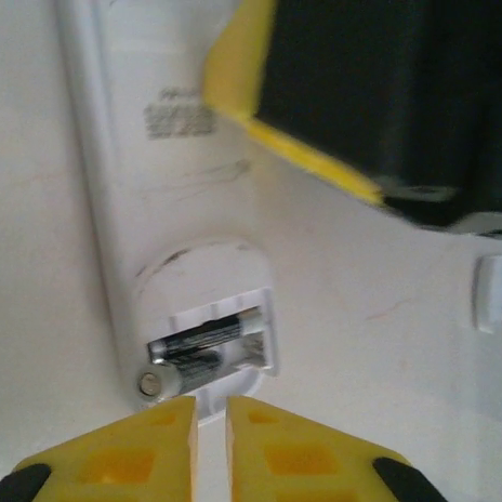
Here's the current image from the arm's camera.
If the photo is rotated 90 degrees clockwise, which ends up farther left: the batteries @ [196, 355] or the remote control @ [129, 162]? the batteries
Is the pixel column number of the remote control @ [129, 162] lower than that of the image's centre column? yes
